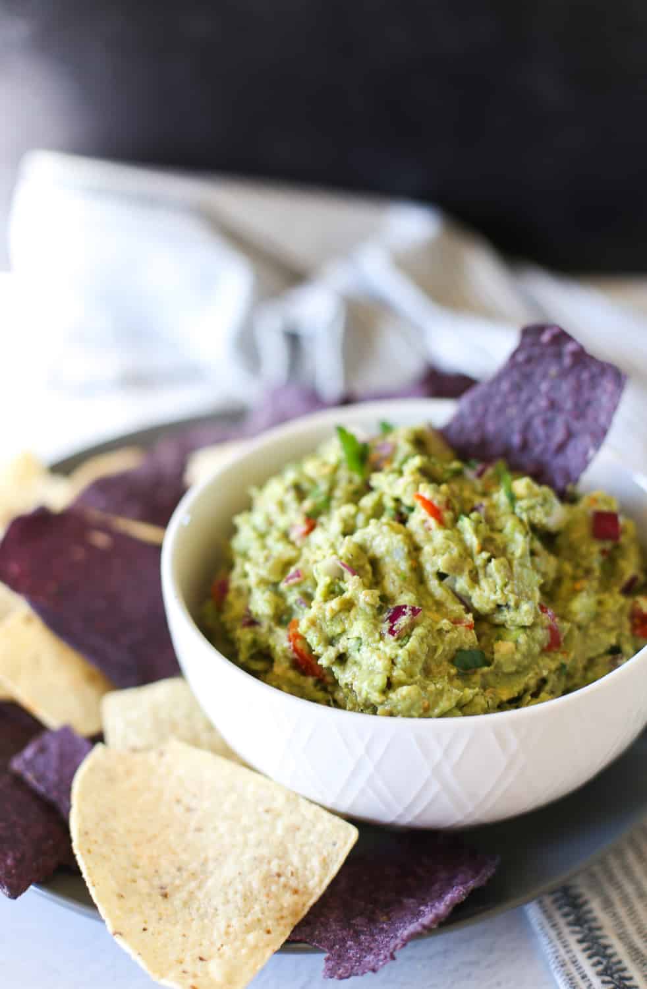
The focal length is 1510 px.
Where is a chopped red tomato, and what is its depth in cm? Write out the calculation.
Pixel: (304, 652)
Endpoints: (290, 623), (317, 678)
Span in pixels = sqrt((317 - 290)**2 + (678 - 623)**2) = 61 px
True span ~ 1.6 cm
Depth = focal length * true span / span in pixels = 1510 * 1.6 / 61 = 39.6 cm
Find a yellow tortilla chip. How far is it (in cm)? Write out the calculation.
Pixel: (159, 718)
Endpoints: (101, 707), (241, 761)
Span in pixels = sqrt((241 - 101)**2 + (761 - 707)**2) = 150 px
True span ~ 4.3 cm
Depth = focal length * true span / span in pixels = 1510 * 4.3 / 150 = 43.3 cm
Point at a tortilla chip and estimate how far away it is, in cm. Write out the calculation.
Pixel: (390, 899)
Endpoints: (317, 947), (469, 850)
Span in pixels = sqrt((469 - 317)**2 + (947 - 850)**2) = 180 px
True span ~ 4.6 cm
Depth = focal length * true span / span in pixels = 1510 * 4.6 / 180 = 38.6 cm
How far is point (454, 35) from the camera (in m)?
0.638
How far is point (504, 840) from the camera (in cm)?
40.5
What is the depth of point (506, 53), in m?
0.643
